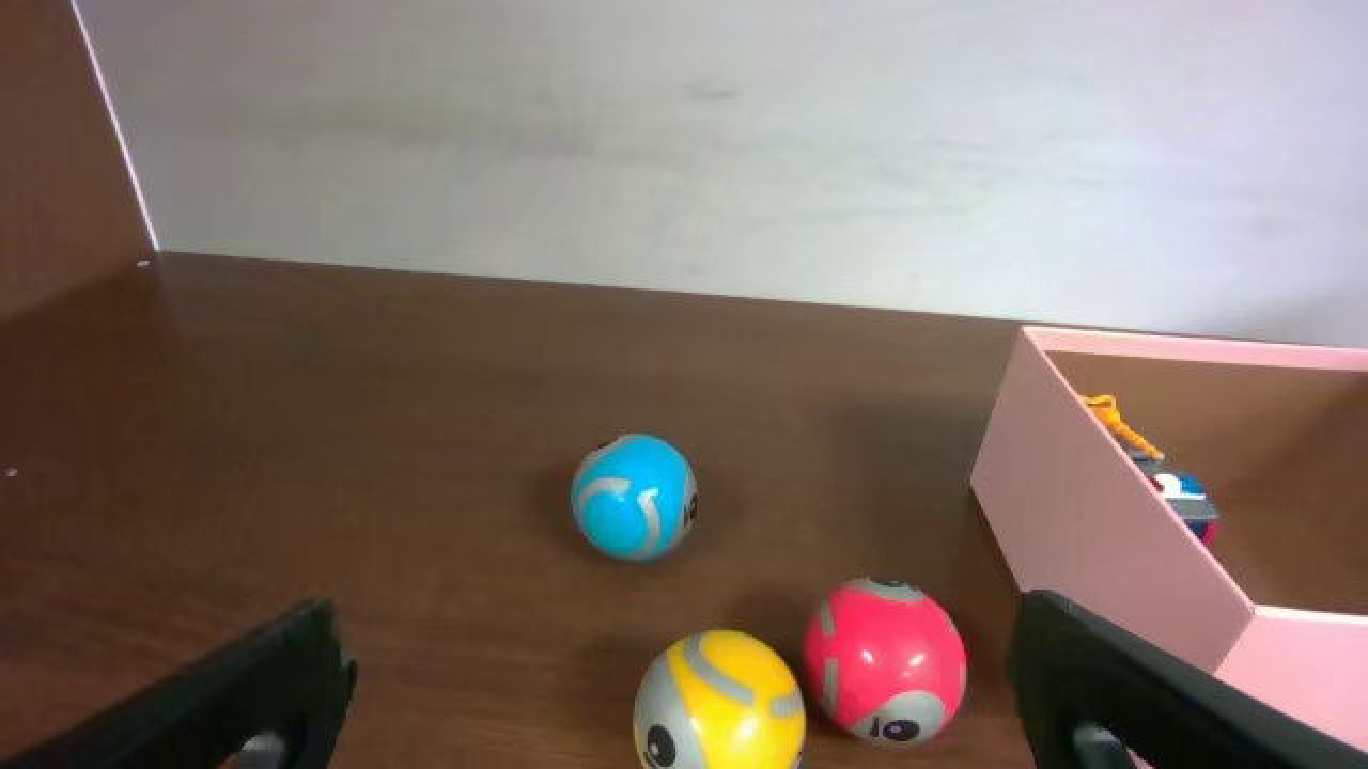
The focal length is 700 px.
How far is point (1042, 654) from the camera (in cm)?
8.8
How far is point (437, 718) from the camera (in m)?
0.267
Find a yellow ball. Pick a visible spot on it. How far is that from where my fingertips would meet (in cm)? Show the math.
Where the fingertips would meet: pixel (678, 632), depth: about 9.5 cm
Yellow ball: pixel (719, 718), depth: about 21.8 cm
Forward = object depth - fingertip depth = 21.8 - 9.5 = 12.3 cm
Right of the fingertips: about 1.2 cm
Down from the fingertips: about 7.1 cm
Straight-line distance = sqrt(forward^2 + right^2 + down^2) = sqrt(12.3^2 + 1.2^2 + 7.1^2) = 14.3 cm
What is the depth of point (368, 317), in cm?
57.2
